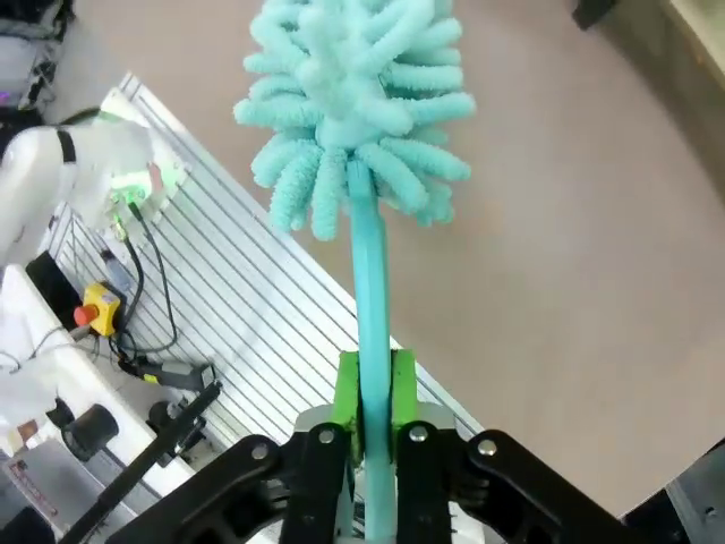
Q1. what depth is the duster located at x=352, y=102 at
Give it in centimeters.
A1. 9.4

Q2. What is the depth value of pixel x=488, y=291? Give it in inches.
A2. 16.9

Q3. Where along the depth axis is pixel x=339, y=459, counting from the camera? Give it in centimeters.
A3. 9.3

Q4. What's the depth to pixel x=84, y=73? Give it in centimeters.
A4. 145.3

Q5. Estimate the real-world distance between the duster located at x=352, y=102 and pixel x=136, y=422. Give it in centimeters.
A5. 78.1

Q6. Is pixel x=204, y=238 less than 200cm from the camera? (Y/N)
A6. Y

